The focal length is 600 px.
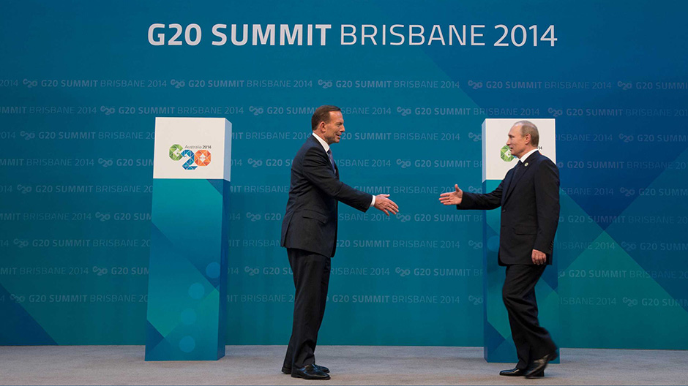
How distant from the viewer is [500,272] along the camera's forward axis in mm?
4125

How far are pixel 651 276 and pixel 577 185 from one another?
973mm

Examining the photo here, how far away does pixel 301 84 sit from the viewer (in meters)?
5.30

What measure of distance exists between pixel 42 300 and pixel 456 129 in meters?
3.83

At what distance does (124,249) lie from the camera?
202 inches

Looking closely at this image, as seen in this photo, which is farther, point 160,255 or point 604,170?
point 604,170

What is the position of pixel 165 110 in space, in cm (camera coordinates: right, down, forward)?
(-156, -72, 526)

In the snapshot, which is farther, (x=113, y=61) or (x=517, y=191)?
(x=113, y=61)

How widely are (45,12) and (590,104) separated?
4.86 meters

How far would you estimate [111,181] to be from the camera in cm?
519

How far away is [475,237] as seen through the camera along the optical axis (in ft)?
16.9

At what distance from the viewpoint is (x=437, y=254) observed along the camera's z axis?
5137mm

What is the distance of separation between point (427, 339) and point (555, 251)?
4.77 ft

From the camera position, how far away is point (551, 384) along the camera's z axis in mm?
3299

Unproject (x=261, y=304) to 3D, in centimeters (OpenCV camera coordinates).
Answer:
(-70, 95, 511)

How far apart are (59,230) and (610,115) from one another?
4.83 m

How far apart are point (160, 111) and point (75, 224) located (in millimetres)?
1211

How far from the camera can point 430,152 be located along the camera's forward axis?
522cm

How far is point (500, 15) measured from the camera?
5.33m

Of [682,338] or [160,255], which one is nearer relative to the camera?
[160,255]

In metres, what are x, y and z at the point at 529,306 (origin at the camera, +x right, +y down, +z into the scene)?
(1.09, 0.67, 3.55)
